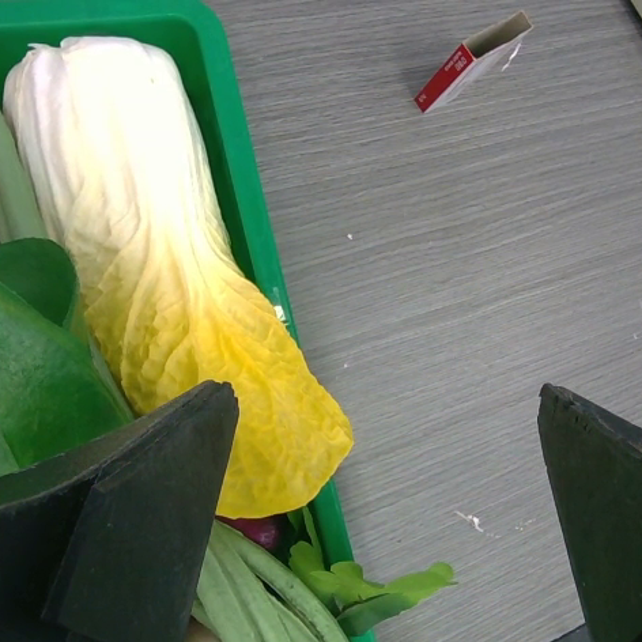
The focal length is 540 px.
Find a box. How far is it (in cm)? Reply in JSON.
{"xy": [479, 53], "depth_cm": 26.2}
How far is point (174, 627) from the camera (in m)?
0.108
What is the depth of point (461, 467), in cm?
32.8
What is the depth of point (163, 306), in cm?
18.8
